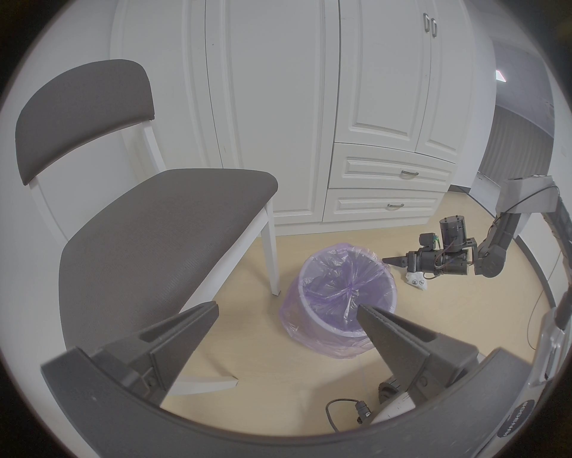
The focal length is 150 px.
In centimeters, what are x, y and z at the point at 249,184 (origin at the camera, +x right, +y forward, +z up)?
(-5.7, 23.8, 7.3)

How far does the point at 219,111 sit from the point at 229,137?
9.3 cm

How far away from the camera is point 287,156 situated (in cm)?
51.3

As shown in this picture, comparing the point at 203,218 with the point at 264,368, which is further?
the point at 264,368

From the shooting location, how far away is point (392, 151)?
502 millimetres

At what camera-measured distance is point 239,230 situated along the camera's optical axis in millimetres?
178

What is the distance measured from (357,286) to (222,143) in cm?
59.9

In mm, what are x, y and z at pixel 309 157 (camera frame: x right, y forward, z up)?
(86, 522, 258)

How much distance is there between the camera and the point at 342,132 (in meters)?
0.465

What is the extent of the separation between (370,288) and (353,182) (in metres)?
0.432

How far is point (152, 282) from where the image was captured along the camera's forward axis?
106 mm

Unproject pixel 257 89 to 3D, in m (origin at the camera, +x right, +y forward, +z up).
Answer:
(-0.083, 0.359, 0.418)

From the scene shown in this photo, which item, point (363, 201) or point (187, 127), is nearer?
point (187, 127)

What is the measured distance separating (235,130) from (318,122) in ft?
0.892

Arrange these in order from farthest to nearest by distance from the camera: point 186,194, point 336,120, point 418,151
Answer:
point 418,151, point 336,120, point 186,194

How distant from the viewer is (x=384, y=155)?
51.5 centimetres

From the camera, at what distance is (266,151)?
0.495 meters

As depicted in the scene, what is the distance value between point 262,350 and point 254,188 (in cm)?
46.7

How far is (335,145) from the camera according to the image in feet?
1.612

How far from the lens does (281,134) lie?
1.508ft

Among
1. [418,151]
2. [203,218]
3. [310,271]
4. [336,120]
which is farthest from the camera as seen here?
[418,151]

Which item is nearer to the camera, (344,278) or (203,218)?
(203,218)

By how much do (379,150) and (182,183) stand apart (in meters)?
0.655
